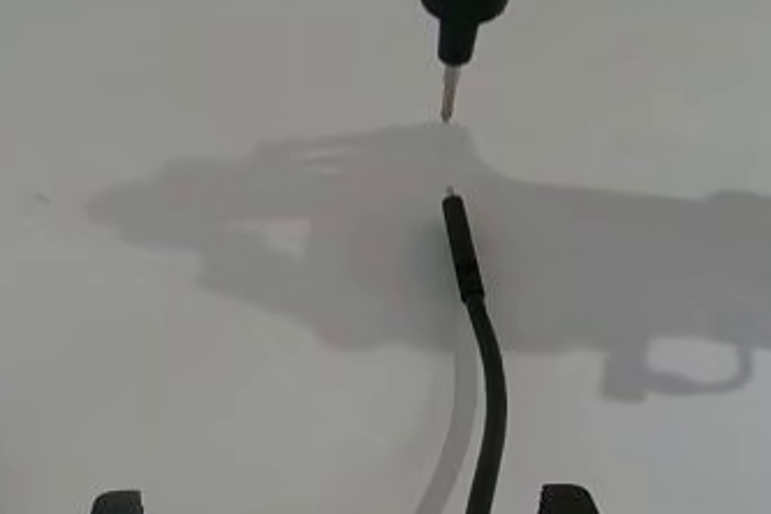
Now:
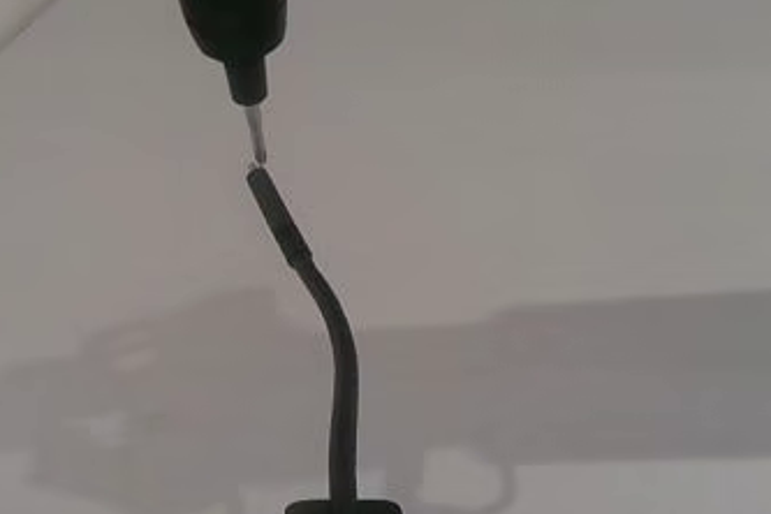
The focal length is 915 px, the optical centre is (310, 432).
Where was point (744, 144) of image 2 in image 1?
[670, 42]
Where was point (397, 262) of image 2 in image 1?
[318, 94]
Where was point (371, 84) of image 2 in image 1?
out of view
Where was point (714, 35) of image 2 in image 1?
out of view
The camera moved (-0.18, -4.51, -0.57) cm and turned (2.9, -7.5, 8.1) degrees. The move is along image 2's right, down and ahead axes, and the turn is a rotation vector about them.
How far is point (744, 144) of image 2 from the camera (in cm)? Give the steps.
Same point in image 1: (670, 42)
Lens distortion: small
Corrected for the turn = (670, 42) rotated by (-2.9, 7.5, -8.1) degrees = (747, 18)
Disparity in y = 18 - 144 = -126 px
Pixels from centre = 18 - 432 = -414 px
Depth = (focal length × move down - pixels from centre × move ahead) / disparity = (915 × (-4.51) - (-414) × (-0.57)) / (-126) = (-4126.65 - 235.98) / (-126) = -4362.63 / (-126) = 34.6 cm
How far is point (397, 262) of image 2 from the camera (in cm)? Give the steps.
Same point in image 1: (318, 94)
Lens distortion: small
Corrected for the turn = (318, 94) rotated by (-2.9, 7.5, -8.1) degrees = (393, 137)
Disparity in y = 137 - 262 = -125 px
Pixels from centre = 137 - 432 = -295 px
Depth = (focal length × move down - pixels from centre × move ahead) / disparity = (915 × (-4.51) - (-295) × (-0.57)) / (-125) = (-4126.65 - 168.15) / (-125) = -4294.8 / (-125) = 34.4 cm
